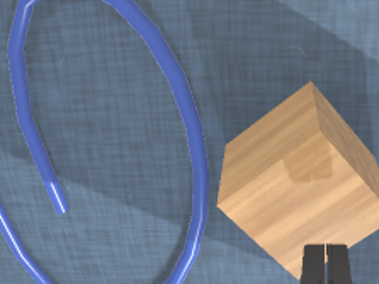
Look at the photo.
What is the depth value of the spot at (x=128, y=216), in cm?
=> 22.6
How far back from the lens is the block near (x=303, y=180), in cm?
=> 15.9
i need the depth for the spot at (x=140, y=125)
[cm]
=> 20.5
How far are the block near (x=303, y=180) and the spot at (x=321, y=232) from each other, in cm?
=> 2.1
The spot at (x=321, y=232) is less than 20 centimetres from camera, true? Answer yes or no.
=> yes
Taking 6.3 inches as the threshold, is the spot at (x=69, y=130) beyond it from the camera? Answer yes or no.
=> yes
